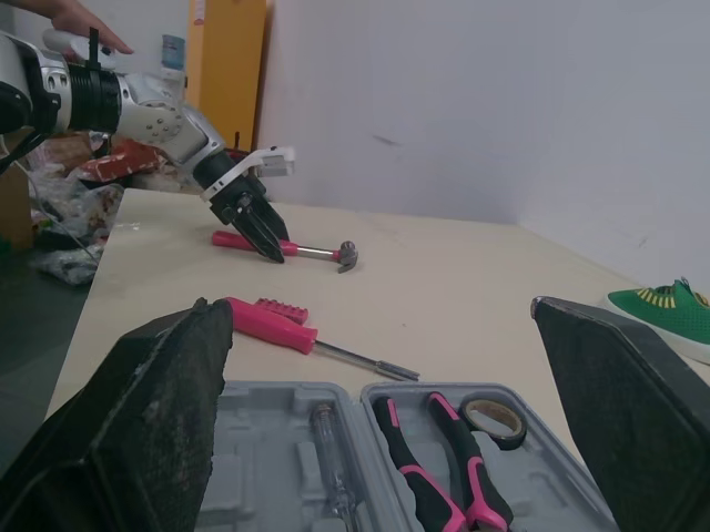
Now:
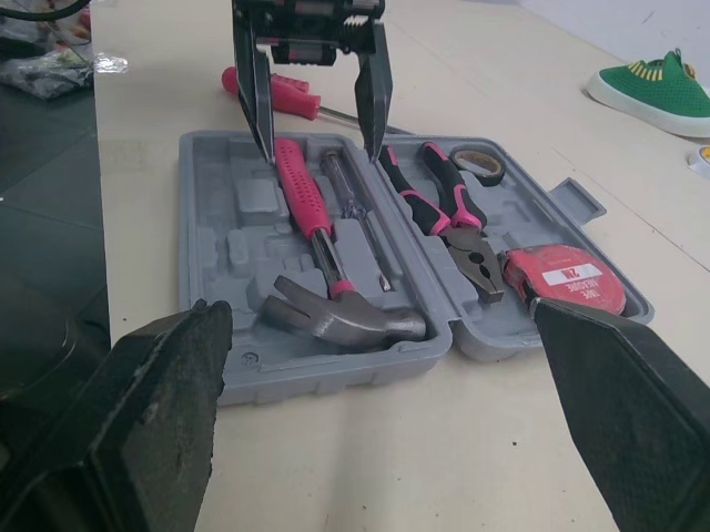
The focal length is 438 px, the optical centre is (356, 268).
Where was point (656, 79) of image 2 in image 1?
[669, 306]
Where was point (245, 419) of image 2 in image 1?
out of view
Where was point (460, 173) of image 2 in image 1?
[474, 435]
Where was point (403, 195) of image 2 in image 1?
[404, 473]
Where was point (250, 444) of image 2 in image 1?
out of view
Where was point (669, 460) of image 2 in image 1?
on the gripper
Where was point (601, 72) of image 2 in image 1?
[610, 295]
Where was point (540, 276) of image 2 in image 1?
out of view
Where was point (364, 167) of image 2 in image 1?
[358, 432]
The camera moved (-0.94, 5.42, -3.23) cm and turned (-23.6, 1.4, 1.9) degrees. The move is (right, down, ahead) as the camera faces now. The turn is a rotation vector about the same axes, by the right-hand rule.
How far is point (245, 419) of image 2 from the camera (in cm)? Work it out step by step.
Same point in image 1: out of view, so can't triangulate
Estimated depth ≈ 17.5 cm
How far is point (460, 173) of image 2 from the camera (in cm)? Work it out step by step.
Same point in image 1: (474, 435)
Lens distortion: small
Without the rotation = (474, 435) rotated by (23.6, -1.4, -1.9) degrees = (458, 243)
Disparity in y = 243 - 173 = 70 px
Pixels from centre = 243 - 268 = -25 px
Depth = (focal length × move down - pixels from centre × move ahead) / disparity = (438 × 5.42 - (-25) × (-3.23)) / 70 = (2373.96 - 80.75) / 70 = 2293.21 / 70 = 32.8 cm
